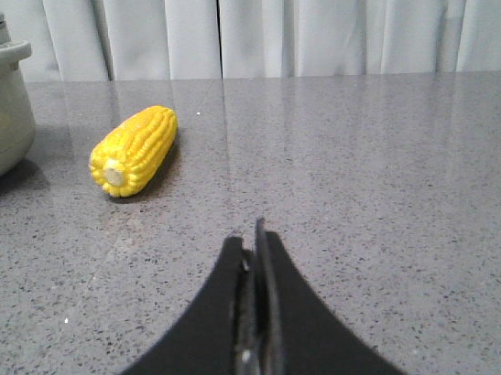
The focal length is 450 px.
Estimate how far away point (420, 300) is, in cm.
24.9
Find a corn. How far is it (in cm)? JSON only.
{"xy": [125, 160], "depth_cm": 35.8}
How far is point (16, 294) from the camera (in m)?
0.269
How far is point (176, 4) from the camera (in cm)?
74.0
